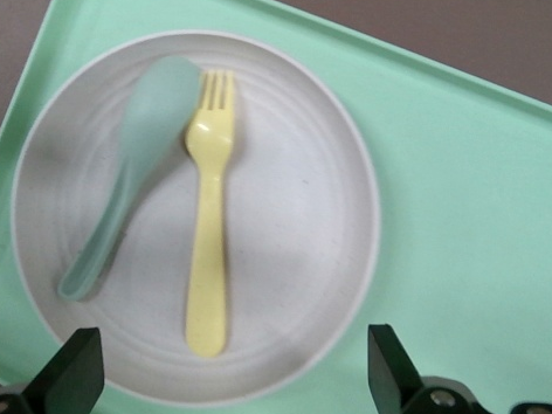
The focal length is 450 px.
Input: Which half of the photo could you skip when looking for the spoon at <160, 108>, right or left?
Output: Right
Input: Which side edge of the image is the spoon at <160, 108> close to, left or right?
Output: Left
Input: Suppose the picture is rotated 270 degrees counterclockwise. Is the green tray at <505, 277> then in the bottom or top half?
Output: Bottom
